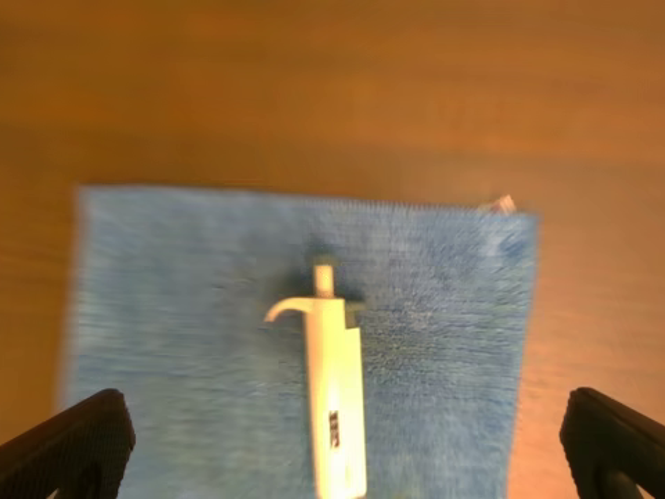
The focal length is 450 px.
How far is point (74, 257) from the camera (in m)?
0.293
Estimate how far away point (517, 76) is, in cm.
27.6
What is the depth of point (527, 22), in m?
0.276
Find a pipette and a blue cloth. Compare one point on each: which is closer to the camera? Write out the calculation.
Pipette: pixel (334, 381), depth ≈ 25.8 cm
Blue cloth: pixel (179, 305), depth ≈ 28.5 cm
Compare the depths: 25.8 < 28.5
Closer to the camera: pipette
